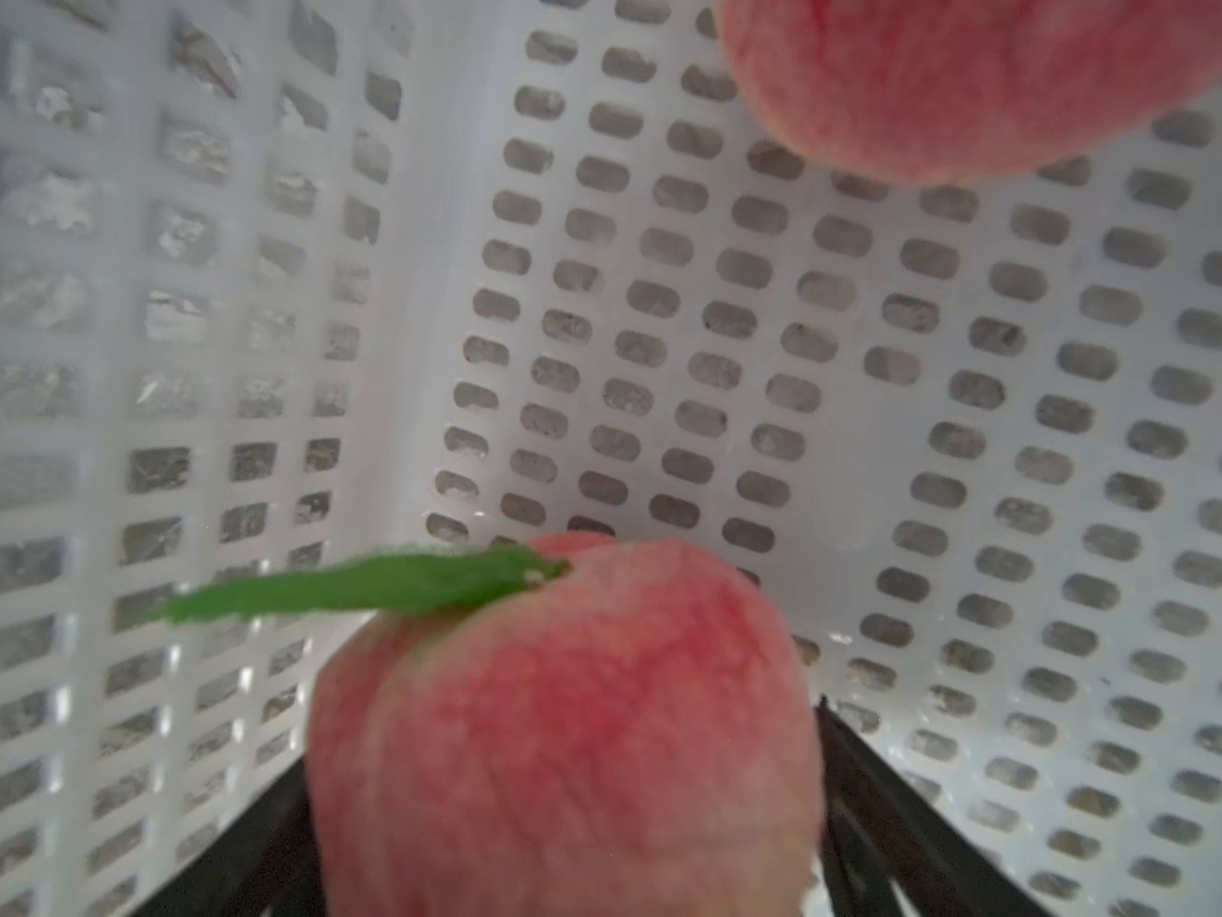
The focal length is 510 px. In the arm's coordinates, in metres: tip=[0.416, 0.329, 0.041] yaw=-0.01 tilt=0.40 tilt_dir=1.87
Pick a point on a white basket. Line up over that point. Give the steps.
White basket: pixel (988, 409)
Where the gripper would land: (607, 676)
Gap right in the image ≈ 0.075 m
Gap up in the image ≈ 0.059 m
Image right, in the arm's axes = (cos(yaw), sin(yaw)) = (cos(-0.01), sin(-0.01)) = (1.000, -0.010)
Image up, in the arm's axes = (-sin(yaw), cos(yaw)) = (0.010, 1.000)
Move = gap right × image right + gap up × image up = 0.075 × (1.000, -0.010) + 0.059 × (0.010, 1.000) = (0.076, 0.058) m
New position = tip + move = (0.416, 0.329) + (0.076, 0.058) = (0.492, 0.387) m
Distance to move = √(0.076² + 0.058²) = 0.096 m
Already lined up (within 0.02 m)? 0.096 ≥ 0.02, so no
